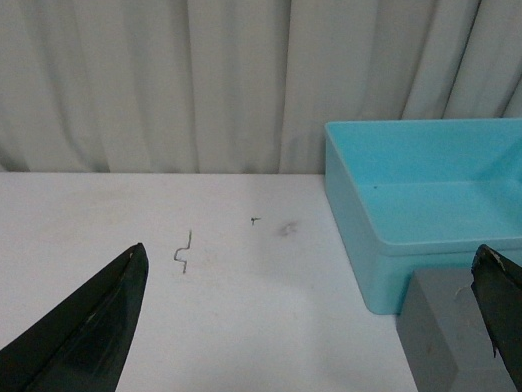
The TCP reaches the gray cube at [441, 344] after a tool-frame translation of 119 mm right, 188 mm down and 106 mm forward.
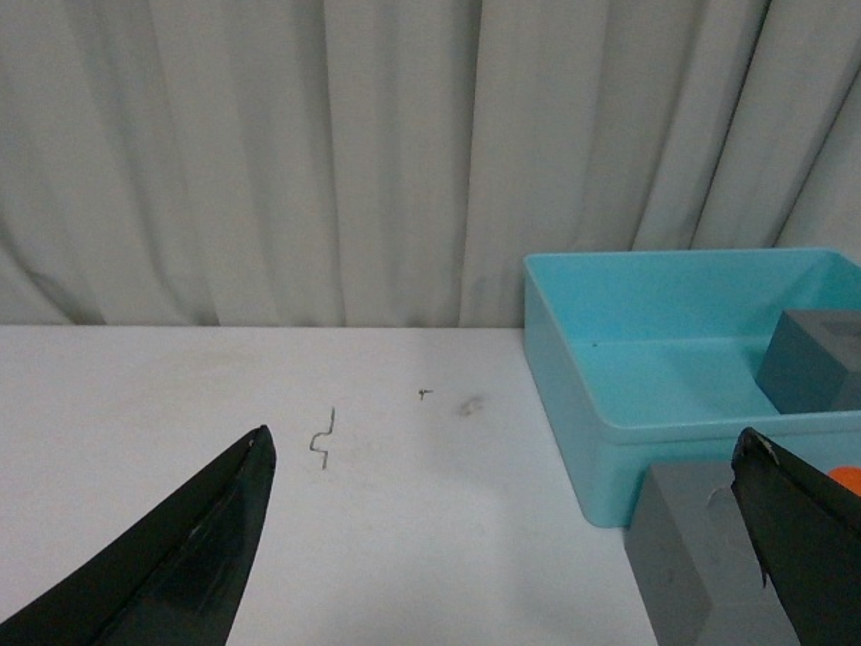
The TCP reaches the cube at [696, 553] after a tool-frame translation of 121 mm right, 178 mm down and 109 mm forward.
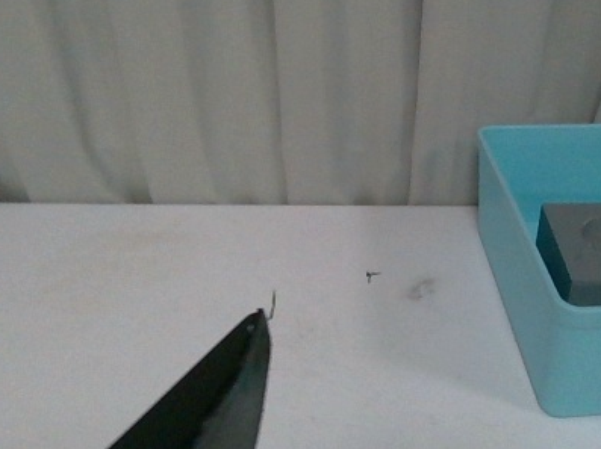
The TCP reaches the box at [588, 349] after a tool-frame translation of 106 mm right, 184 mm down and 179 mm forward.
